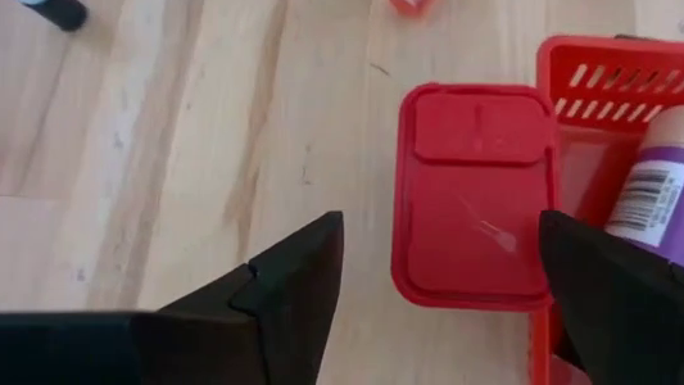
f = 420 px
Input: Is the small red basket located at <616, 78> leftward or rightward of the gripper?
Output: right
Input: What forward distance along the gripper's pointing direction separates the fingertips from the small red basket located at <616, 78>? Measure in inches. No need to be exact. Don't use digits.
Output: three inches
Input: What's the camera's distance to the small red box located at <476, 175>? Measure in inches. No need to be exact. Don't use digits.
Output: five inches
